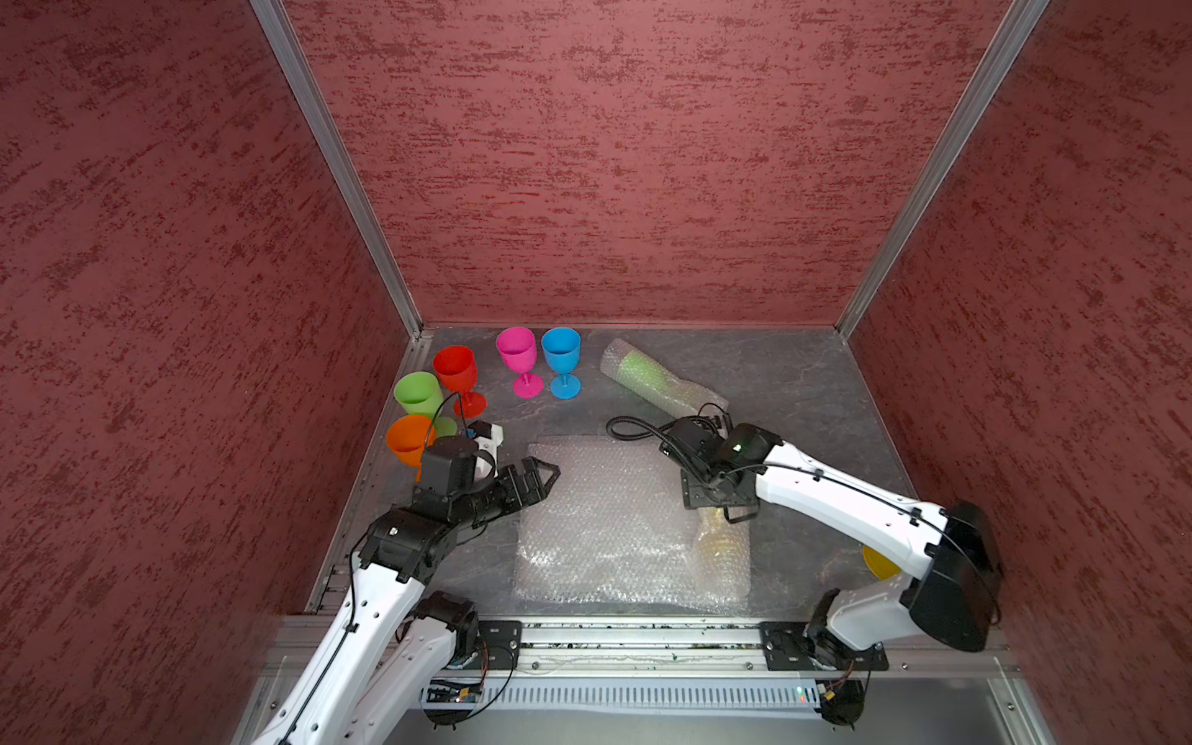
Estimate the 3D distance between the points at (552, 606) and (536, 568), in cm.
7.0
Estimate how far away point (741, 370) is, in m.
1.153
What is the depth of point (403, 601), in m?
0.476
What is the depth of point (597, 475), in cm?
93.0
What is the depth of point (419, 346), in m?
1.224
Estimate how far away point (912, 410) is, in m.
1.000
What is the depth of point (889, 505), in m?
0.465
